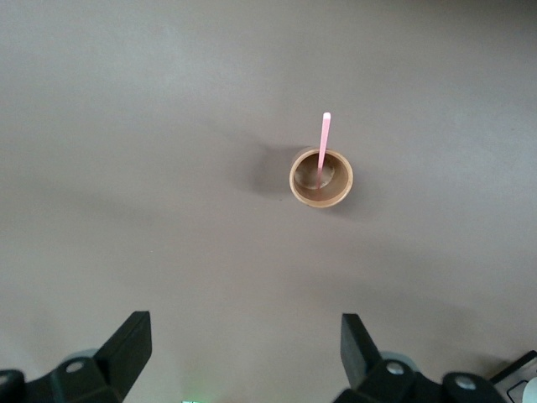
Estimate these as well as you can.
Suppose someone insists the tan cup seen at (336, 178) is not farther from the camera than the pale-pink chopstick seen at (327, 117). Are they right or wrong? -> Wrong.
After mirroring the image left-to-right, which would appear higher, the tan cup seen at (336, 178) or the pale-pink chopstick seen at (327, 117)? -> The pale-pink chopstick.
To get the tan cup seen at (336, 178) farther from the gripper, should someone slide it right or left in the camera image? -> Right.
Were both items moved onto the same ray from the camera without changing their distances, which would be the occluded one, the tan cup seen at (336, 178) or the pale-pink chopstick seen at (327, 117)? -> The tan cup.
